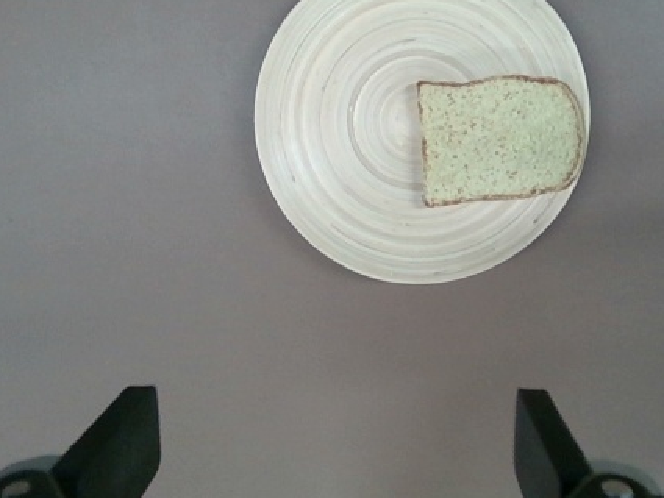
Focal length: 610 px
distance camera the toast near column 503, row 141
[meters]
Approximately 0.547 m.
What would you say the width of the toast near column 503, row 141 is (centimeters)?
About 14.6 cm.
